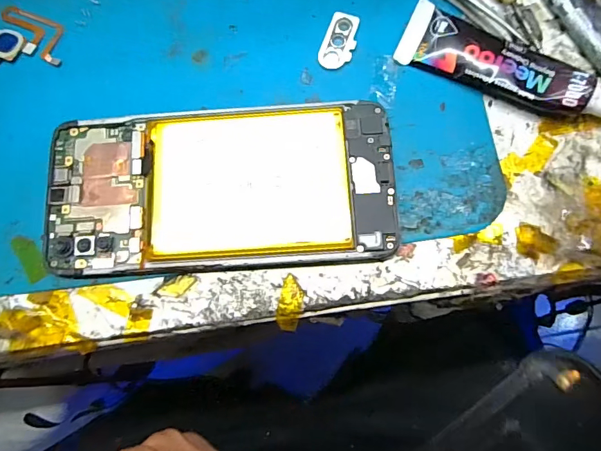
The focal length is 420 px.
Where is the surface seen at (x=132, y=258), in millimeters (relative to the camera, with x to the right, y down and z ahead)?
(-73, 14, 183)

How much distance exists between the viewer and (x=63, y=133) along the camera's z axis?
0.645 ft

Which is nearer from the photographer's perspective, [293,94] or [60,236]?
[60,236]

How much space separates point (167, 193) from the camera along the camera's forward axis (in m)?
0.18

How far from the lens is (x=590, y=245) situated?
7.10 inches

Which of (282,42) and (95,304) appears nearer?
(95,304)

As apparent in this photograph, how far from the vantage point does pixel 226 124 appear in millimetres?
194

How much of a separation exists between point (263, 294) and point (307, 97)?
0.315ft

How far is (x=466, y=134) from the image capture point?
19.6 cm

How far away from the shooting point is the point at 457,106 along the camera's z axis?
0.653 feet

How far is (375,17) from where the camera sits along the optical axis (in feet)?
0.69

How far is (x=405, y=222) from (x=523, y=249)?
5.2cm

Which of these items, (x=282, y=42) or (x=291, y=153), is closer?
(x=291, y=153)

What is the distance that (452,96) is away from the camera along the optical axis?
0.20m

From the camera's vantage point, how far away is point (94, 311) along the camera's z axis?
0.19m

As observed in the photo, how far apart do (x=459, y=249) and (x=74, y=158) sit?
178 millimetres

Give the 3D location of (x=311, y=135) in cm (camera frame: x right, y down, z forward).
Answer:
(0.5, -4.1, 19.1)

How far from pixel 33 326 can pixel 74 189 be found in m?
0.06

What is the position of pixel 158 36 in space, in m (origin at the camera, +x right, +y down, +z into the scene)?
(-0.071, -0.095, 0.212)

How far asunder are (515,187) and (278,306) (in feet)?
0.39

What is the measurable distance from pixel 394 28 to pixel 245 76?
7.7 centimetres
